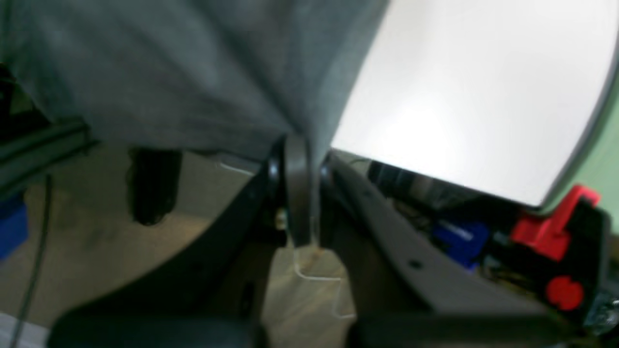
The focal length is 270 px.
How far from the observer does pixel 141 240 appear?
2.936ft

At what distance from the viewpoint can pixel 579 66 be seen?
0.156m

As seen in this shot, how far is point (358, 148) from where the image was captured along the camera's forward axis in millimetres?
145

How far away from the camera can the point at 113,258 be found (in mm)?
899

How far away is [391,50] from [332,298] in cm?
120.0

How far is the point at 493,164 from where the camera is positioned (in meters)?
0.169

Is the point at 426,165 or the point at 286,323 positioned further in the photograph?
the point at 286,323

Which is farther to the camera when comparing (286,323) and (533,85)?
(286,323)

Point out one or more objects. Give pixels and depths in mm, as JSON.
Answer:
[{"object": "red clamp", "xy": [556, 232], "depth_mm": 188}]

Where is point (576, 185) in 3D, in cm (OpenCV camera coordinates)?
(18.8, 0.8, 18.4)

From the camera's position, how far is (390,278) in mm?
59

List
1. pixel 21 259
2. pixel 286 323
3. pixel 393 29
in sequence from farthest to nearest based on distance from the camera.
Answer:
pixel 286 323
pixel 21 259
pixel 393 29

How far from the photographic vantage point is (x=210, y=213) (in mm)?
907

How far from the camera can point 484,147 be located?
16.2 cm

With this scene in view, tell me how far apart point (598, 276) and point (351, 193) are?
0.195 meters

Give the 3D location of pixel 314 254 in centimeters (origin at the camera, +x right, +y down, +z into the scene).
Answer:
(1.7, 32.1, 105.7)

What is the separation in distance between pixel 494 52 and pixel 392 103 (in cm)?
6.3
